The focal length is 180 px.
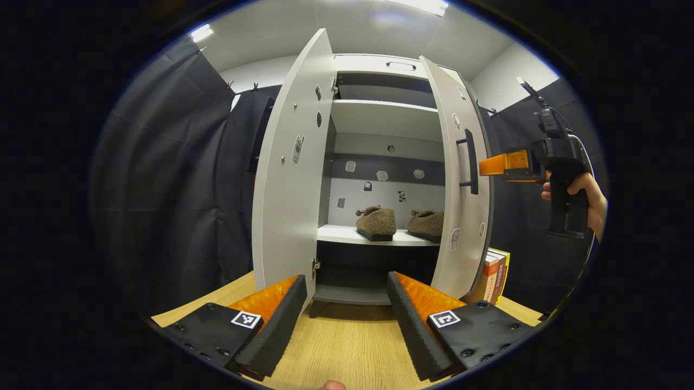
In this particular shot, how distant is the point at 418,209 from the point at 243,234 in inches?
39.81

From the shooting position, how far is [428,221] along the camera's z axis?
1.311 feet

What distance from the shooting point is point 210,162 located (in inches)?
28.78

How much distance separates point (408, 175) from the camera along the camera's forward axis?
27.53 inches

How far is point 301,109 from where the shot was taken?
10.26 inches

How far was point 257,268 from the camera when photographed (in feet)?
0.59

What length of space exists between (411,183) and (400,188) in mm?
57

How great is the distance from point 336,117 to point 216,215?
86.4cm

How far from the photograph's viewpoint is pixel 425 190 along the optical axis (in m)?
0.70

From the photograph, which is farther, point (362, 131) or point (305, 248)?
point (362, 131)

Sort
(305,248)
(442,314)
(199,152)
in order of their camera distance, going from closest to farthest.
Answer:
(442,314)
(305,248)
(199,152)

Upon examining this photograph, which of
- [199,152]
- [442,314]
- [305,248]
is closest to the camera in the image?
[442,314]

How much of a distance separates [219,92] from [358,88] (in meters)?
0.86

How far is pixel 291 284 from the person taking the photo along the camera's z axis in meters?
0.13

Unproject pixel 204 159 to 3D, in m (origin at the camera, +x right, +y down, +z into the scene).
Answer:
(-0.768, -0.233, 0.691)

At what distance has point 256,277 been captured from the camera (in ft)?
0.59

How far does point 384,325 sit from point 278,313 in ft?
1.89

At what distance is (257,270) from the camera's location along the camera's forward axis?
0.595ft

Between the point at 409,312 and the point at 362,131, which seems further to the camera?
the point at 362,131

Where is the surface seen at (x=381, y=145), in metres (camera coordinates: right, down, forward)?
(0.155, -0.251, 0.699)

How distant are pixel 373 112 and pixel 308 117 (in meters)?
0.30

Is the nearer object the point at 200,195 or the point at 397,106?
the point at 397,106

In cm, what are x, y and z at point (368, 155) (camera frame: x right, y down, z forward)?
(9.6, -19.8, 70.4)
